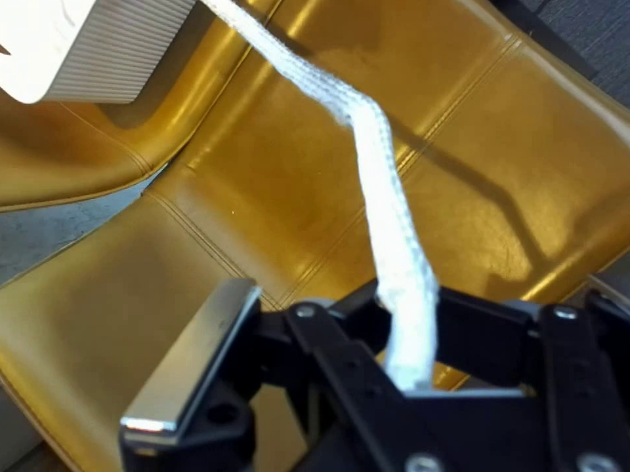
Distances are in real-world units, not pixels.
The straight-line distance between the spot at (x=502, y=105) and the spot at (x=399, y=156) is 11.6 cm.
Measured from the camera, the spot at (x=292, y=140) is 55.3 cm away.
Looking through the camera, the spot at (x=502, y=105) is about 50.7 cm away.
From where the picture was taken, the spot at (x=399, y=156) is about 53.6 cm away.
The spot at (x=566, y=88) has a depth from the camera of 49.5 cm.
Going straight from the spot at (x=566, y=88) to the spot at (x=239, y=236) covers 39.0 cm.
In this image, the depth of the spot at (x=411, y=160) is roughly 53.4 cm.
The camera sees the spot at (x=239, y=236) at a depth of 58.0 cm.
